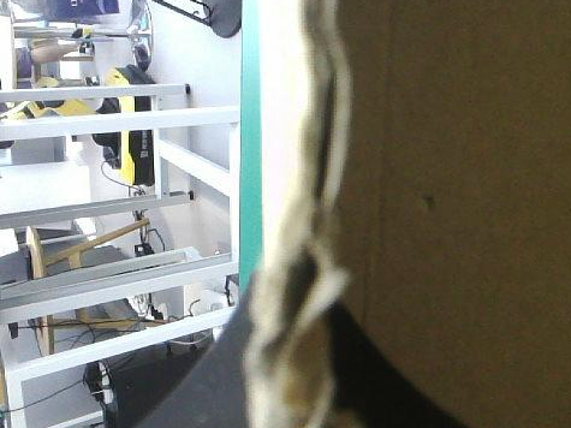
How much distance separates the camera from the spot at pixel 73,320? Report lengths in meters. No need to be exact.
Roughly 3.38 m.
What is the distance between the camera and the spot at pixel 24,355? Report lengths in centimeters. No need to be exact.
Its depth is about 229 cm.
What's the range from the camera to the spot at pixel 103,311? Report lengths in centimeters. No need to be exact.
The camera is 343 cm from the spot at pixel 103,311.
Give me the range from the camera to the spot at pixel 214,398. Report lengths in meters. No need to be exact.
Estimated at 0.08 m.
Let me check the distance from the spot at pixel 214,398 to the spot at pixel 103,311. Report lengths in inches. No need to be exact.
Approximately 140 in.
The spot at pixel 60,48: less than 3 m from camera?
no
